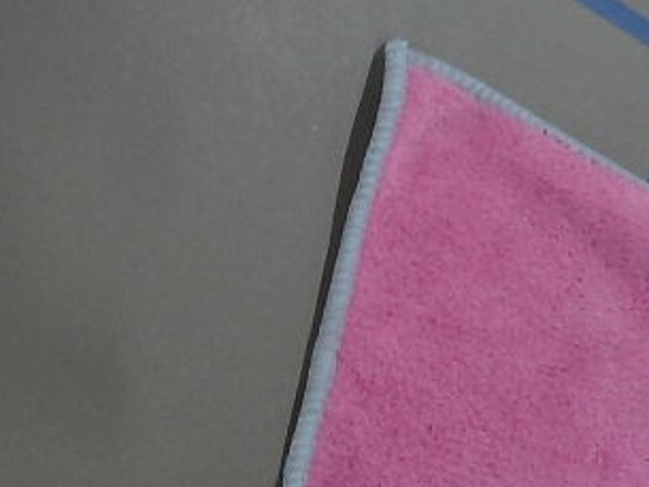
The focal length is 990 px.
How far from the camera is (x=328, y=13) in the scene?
0.910ft

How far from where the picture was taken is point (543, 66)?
320 mm

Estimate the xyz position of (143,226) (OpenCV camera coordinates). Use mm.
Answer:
(-44, -4, 240)

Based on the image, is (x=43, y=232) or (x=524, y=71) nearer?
(x=43, y=232)

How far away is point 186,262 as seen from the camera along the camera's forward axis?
0.803 feet

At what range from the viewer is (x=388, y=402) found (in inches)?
10.46

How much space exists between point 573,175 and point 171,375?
0.147m

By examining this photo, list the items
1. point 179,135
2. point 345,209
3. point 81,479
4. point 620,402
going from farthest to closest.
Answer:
point 620,402 → point 345,209 → point 179,135 → point 81,479

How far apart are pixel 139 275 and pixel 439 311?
0.088 meters

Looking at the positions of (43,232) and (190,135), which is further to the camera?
(190,135)

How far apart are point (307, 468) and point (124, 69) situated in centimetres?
11.0

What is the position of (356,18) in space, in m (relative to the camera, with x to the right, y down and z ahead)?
(0.009, -0.065, 0.282)

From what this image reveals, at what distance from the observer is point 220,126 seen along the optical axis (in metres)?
0.255

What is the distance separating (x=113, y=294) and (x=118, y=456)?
0.123 feet

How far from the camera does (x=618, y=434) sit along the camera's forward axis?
1.016 ft

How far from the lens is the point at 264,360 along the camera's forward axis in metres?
0.253

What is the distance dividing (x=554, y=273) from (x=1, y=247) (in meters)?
0.166

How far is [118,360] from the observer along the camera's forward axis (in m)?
0.232

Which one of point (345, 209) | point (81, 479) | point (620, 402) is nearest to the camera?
point (81, 479)

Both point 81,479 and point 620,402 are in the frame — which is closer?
point 81,479

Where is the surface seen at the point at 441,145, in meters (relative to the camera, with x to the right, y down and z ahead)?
(0.034, -0.029, 0.288)

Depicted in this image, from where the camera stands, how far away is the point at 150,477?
233 mm
